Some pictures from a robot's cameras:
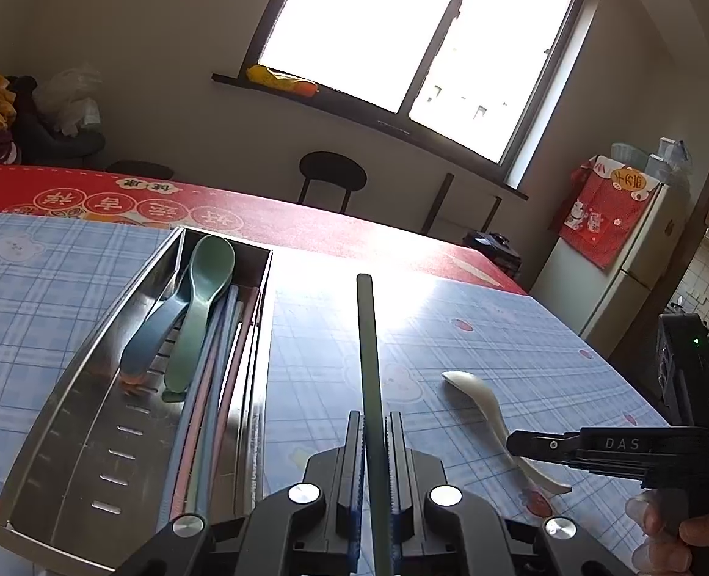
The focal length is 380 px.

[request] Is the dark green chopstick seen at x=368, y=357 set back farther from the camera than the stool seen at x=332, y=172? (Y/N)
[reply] N
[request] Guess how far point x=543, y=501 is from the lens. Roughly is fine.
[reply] I'd estimate 21 cm.
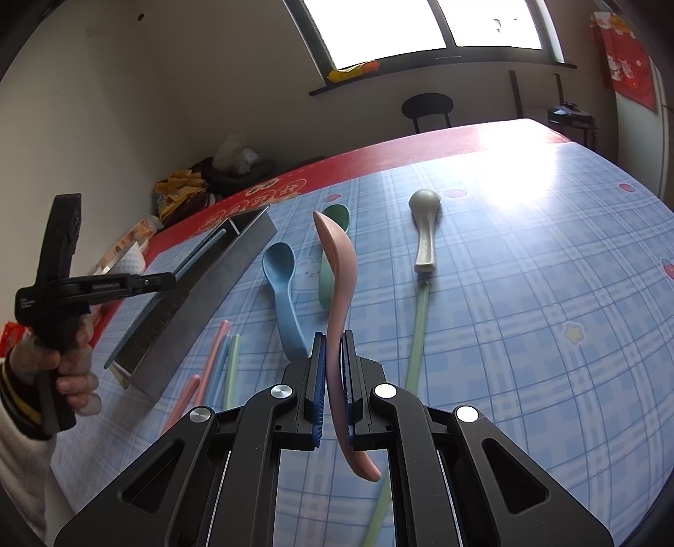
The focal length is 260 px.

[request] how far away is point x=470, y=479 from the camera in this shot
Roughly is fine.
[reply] About 4 cm from the camera.
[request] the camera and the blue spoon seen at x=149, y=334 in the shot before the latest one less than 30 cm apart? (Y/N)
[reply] Y
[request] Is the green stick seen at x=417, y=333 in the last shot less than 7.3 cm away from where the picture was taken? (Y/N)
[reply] N
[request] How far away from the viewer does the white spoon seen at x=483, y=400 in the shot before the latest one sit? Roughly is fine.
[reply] 27 cm, roughly.
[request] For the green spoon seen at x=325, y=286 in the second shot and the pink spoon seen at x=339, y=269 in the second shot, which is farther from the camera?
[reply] It would be the green spoon.
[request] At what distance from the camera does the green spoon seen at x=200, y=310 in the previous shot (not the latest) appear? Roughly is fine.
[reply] 23 cm or so.
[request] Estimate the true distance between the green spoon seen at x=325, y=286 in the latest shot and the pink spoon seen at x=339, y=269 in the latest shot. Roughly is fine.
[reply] I'd say 8 cm.
